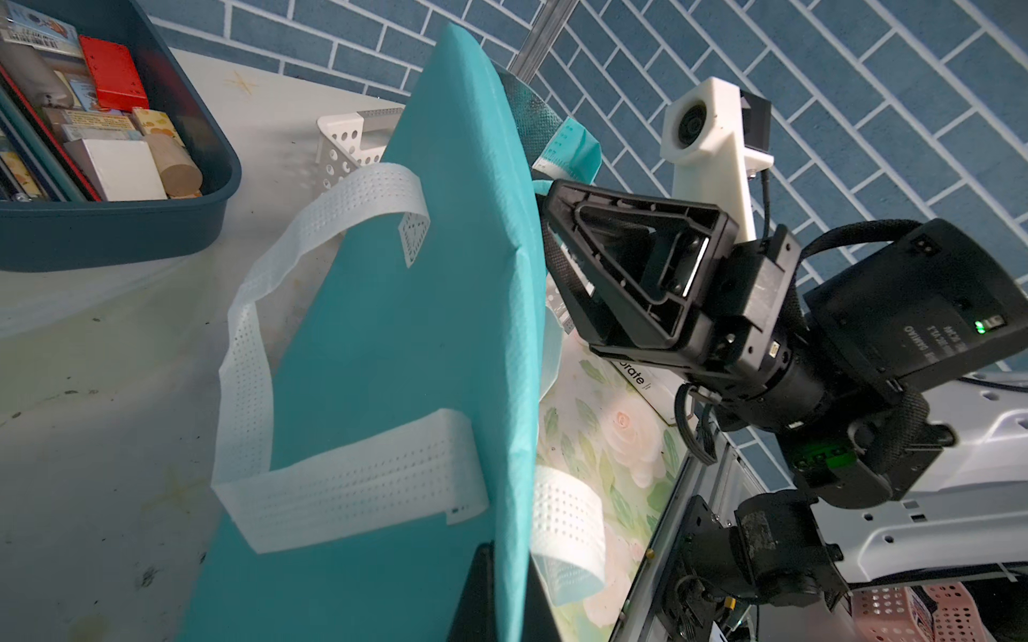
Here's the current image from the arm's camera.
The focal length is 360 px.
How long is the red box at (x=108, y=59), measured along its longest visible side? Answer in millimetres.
Looks like 62 mm.

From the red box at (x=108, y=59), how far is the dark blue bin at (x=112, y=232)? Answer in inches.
Estimated: 7.0 in.

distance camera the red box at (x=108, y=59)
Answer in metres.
Its depth is about 0.291 m.

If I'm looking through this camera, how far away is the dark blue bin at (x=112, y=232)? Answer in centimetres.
22.7 cm or so.

